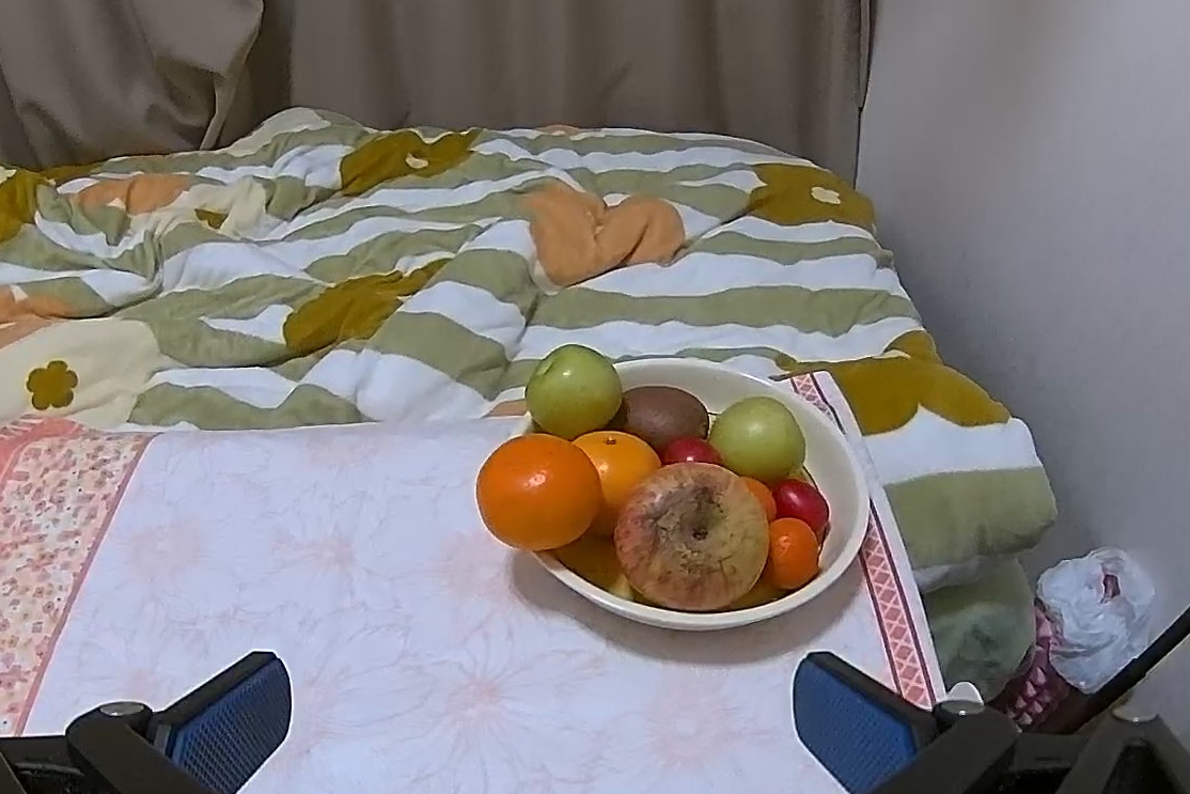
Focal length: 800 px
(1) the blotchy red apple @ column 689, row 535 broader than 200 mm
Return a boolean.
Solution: false
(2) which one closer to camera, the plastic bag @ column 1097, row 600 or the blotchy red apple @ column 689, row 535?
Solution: It looks like the blotchy red apple is nearer.
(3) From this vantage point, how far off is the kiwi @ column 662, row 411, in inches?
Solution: The depth is 17.4 in.
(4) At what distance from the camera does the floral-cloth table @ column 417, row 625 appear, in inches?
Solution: Around 15.6 in.
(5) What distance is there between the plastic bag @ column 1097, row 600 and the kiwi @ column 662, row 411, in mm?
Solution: Roughly 590 mm in a straight line.
